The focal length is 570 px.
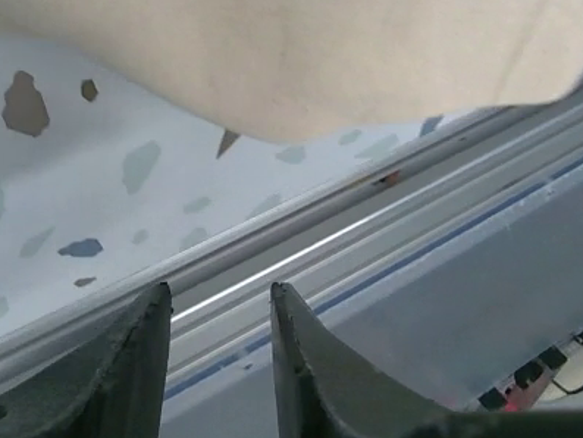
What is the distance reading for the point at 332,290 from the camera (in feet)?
1.064

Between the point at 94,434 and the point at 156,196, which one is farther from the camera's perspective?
the point at 156,196

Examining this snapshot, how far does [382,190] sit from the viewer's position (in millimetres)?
292

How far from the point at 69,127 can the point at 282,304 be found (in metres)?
0.084

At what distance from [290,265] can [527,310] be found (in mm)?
417

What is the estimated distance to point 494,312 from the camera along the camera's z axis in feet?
1.778

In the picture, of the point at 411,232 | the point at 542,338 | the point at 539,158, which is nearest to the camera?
the point at 411,232

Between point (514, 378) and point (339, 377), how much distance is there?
2.652ft

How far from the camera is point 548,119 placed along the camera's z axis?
0.342 metres

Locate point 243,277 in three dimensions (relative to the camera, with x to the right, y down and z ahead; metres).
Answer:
(-0.023, 0.027, 0.267)

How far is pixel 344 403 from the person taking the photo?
7.6 cm

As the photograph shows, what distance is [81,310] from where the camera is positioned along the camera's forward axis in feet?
0.719

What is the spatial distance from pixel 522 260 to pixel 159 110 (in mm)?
392

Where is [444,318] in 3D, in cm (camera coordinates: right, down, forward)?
(12.1, 7.9, 46.9)

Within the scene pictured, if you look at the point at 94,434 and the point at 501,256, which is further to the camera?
the point at 501,256

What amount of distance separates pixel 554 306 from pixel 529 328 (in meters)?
0.038

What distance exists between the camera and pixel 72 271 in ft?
0.662

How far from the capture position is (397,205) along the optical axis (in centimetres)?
30.4

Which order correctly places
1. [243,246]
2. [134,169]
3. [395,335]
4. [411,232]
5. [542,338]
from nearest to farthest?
[134,169]
[243,246]
[411,232]
[395,335]
[542,338]

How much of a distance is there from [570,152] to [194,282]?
279 mm

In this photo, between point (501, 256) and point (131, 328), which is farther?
point (501, 256)

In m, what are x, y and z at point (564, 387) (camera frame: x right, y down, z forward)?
(0.388, 0.239, 0.849)

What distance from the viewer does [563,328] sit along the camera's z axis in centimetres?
78.5
